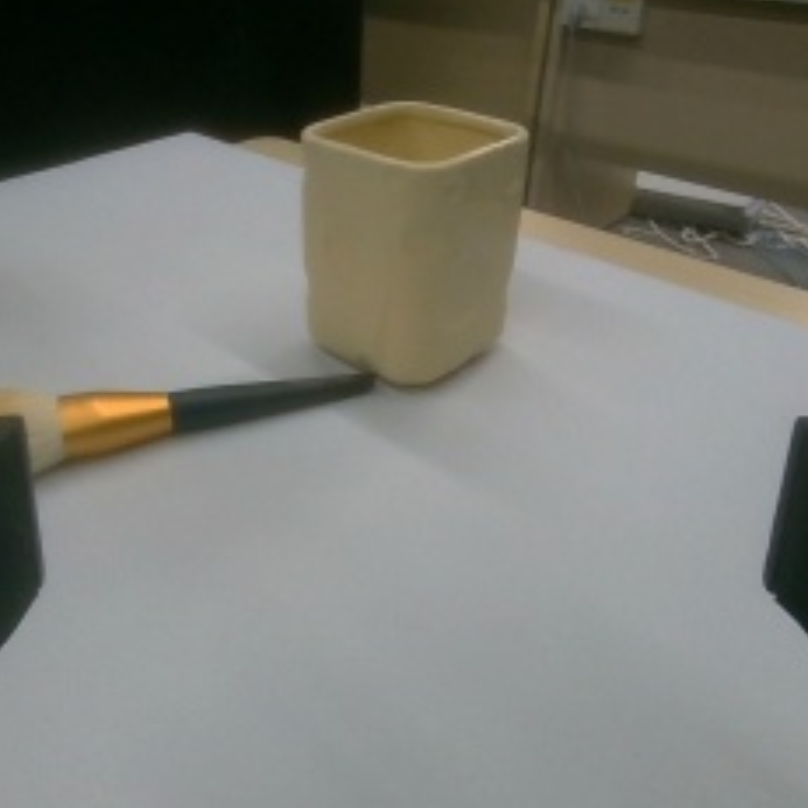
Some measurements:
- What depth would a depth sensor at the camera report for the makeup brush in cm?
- Around 31.1 cm.
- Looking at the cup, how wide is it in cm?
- Around 9.6 cm.
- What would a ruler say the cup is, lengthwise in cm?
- Around 13.9 cm.
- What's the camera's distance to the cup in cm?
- Around 31.5 cm.
